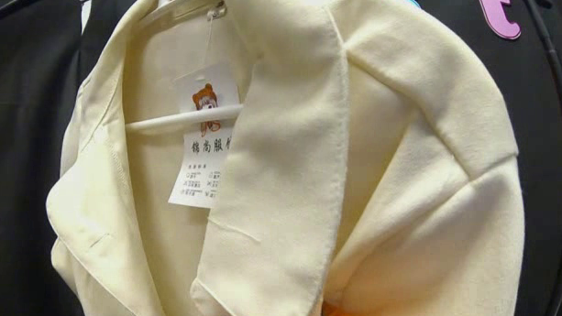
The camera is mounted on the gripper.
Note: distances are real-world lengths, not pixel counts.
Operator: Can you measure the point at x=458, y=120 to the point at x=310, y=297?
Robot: Somewhere around 8.7 cm.
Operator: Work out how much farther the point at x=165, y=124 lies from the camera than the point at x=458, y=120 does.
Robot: By about 8.7 cm.
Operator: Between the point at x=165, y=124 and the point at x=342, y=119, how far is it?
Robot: About 13.2 cm, straight-line.
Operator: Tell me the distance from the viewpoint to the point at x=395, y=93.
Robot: It's roughly 10.2 cm from the lens.
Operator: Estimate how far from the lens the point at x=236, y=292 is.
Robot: That's 10.2 cm.
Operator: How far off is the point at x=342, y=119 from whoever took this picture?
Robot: The camera is 8.5 cm from the point at x=342, y=119.
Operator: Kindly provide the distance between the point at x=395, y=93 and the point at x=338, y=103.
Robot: approx 3.2 cm
